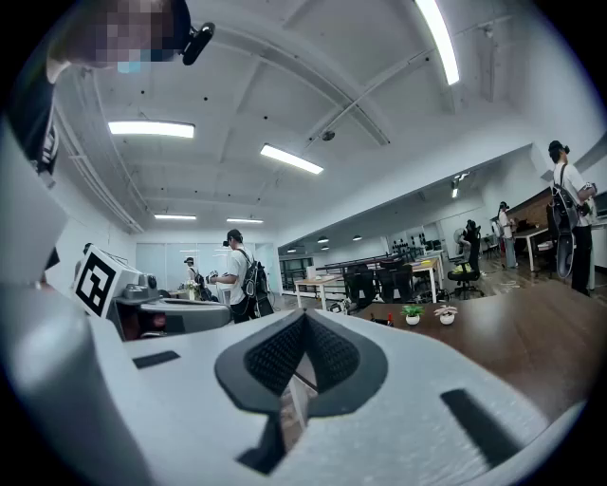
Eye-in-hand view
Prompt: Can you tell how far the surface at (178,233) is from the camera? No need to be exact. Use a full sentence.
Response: Relative to the camera, the surface at (178,233) sits at a depth of 4.0 meters.

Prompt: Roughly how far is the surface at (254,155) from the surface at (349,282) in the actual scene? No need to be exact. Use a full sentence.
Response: The segment joining the surface at (254,155) and the surface at (349,282) has a length of 3.1 meters.

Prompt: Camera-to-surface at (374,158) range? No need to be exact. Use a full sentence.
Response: The depth of the surface at (374,158) is 2.6 meters.

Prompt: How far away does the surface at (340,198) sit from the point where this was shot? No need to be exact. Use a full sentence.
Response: From where the picture was taken, the surface at (340,198) is about 3.3 meters away.

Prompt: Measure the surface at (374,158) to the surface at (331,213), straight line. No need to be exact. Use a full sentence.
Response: A string stretched from the surface at (374,158) to the surface at (331,213) would measure 1.6 meters.

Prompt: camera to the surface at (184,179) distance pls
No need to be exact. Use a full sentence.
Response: Looking through the camera, the surface at (184,179) is about 2.9 meters away.

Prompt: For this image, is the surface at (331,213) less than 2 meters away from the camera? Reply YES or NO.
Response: NO

